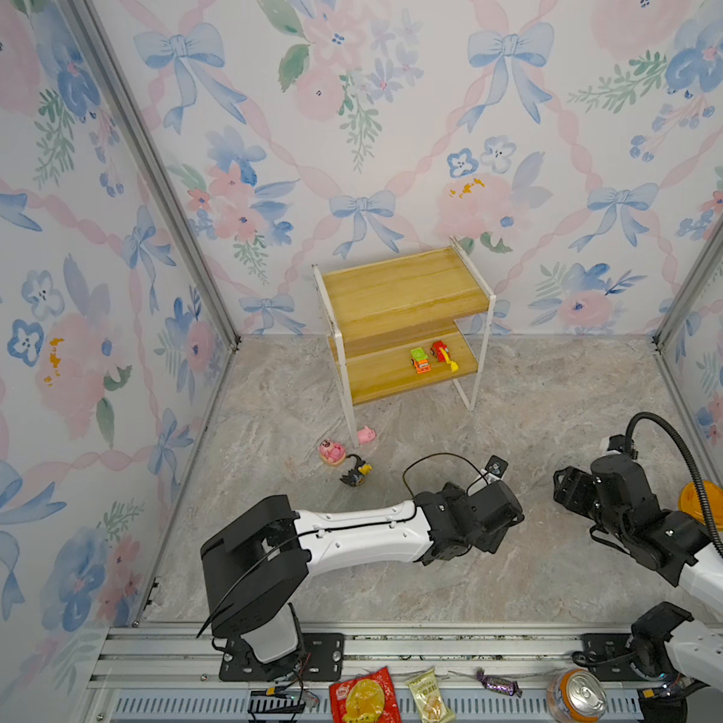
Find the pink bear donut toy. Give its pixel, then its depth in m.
(331, 453), 0.977 m
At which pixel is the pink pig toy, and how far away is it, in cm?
(366, 435), 101.5 cm
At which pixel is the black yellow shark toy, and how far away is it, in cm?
(358, 473), 94.6 cm
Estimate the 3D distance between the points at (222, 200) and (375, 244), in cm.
33.7
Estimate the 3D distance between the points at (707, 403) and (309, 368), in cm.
99.1
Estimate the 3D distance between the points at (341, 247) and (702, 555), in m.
0.908
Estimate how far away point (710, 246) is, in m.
1.027
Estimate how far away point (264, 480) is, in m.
0.965
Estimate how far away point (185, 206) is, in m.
0.966
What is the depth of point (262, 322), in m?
1.231
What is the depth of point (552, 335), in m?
1.276
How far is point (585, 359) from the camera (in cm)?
119.6
